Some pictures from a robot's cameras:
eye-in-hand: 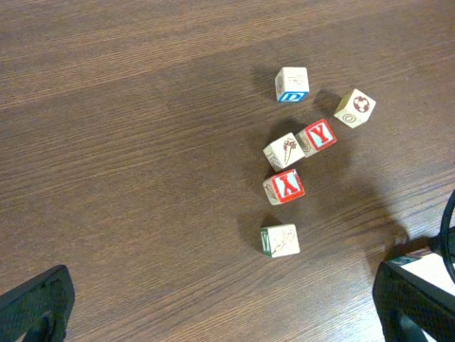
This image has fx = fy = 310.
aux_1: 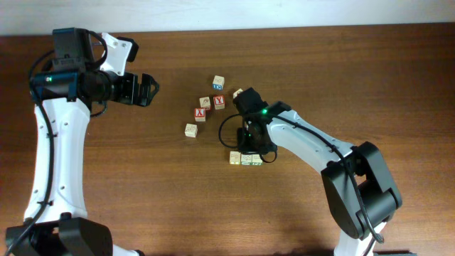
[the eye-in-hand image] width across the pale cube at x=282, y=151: 4 centimetres
